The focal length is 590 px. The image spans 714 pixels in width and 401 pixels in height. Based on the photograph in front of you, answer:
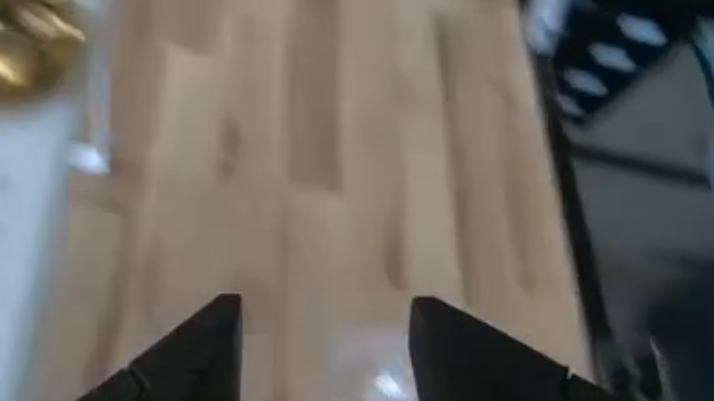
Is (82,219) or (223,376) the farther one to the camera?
(82,219)

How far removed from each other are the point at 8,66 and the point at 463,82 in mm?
396

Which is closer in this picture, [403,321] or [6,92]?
[6,92]

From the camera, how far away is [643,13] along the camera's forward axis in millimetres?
701

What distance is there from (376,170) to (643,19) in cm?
43.8

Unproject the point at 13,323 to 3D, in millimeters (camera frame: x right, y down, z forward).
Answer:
(-101, 36, 160)

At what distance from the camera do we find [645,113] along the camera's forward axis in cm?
80.9

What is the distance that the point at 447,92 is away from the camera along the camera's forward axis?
20.28 inches

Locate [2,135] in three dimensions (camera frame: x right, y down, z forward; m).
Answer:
(-0.120, -0.022, 0.187)

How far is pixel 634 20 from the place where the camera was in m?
0.71

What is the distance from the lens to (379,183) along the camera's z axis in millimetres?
439

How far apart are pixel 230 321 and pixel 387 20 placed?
1.562ft

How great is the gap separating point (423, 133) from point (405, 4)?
0.471 ft

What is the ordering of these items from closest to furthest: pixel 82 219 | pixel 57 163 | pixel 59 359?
pixel 57 163 → pixel 59 359 → pixel 82 219

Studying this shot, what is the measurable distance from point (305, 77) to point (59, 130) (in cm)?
28.3

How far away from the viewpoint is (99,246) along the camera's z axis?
335mm

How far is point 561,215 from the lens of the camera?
49.2cm

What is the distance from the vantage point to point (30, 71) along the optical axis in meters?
0.20

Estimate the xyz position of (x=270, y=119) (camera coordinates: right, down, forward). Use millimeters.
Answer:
(-64, -59, 430)

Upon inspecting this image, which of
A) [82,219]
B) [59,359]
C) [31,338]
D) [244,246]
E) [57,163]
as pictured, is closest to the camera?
[31,338]

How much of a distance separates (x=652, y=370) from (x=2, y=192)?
37.9 centimetres

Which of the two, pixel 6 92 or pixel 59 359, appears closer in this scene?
pixel 6 92

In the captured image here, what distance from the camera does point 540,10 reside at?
58.7 cm
